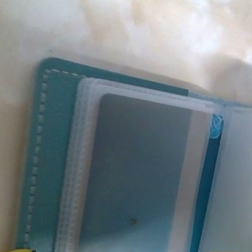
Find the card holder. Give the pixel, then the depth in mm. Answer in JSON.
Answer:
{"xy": [51, 158], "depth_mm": 90}

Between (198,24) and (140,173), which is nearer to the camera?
(140,173)

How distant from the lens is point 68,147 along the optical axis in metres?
0.092

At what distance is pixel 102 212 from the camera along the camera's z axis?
0.320 ft

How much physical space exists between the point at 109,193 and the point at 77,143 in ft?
0.064

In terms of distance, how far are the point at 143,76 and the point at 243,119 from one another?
4.3 centimetres

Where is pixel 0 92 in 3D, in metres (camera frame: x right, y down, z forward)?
(-0.035, -0.009, 0.087)

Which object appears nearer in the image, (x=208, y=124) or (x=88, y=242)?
(x=88, y=242)

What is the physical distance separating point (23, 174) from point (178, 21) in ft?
0.254

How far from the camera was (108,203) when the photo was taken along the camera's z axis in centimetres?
9.8

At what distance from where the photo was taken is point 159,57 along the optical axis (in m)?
0.116

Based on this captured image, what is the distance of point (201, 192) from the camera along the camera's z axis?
0.122 meters

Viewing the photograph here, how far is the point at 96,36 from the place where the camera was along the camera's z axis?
0.101 meters

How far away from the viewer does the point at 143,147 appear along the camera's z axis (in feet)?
0.340

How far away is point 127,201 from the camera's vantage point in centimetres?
10.2

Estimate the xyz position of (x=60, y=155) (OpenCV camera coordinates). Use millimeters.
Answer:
(-19, 9, 91)

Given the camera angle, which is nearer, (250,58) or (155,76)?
(155,76)

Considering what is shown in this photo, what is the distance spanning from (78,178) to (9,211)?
23 mm
